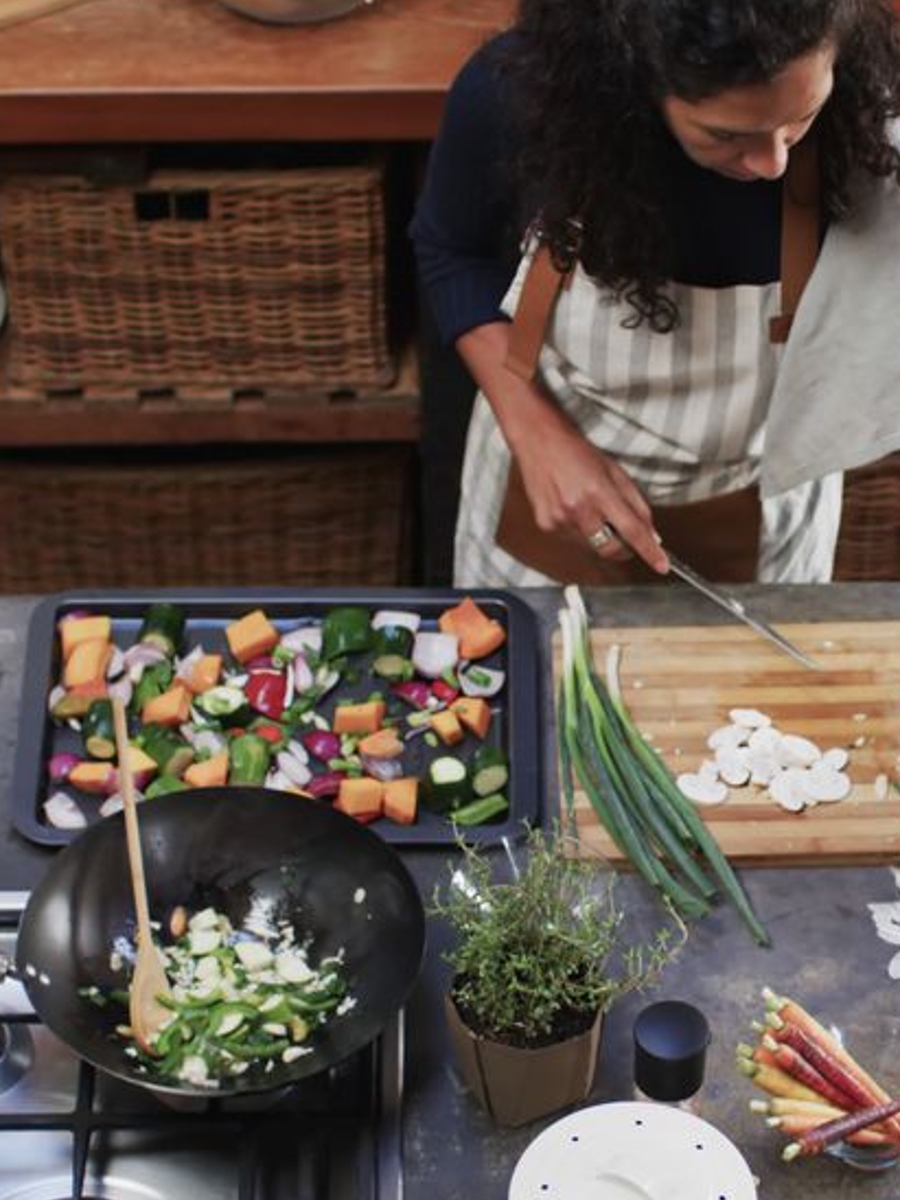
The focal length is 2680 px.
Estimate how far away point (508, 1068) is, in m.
2.361
